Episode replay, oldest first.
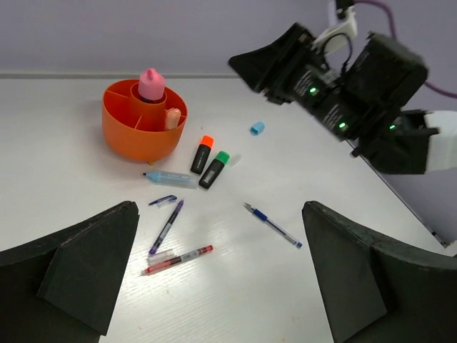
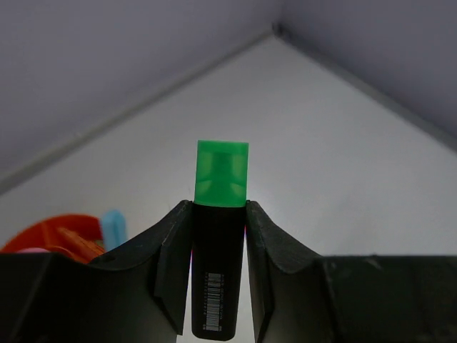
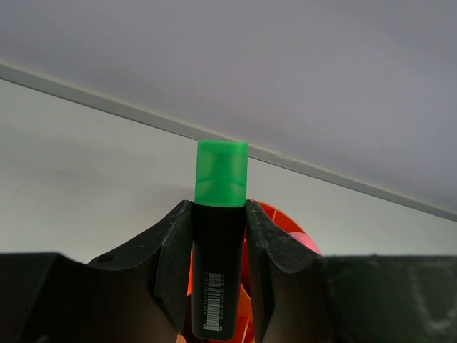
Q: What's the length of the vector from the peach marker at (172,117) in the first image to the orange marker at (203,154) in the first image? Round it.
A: 5in.
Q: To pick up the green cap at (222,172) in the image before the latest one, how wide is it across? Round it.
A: 1in.
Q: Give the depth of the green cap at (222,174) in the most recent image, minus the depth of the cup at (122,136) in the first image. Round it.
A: -13in.
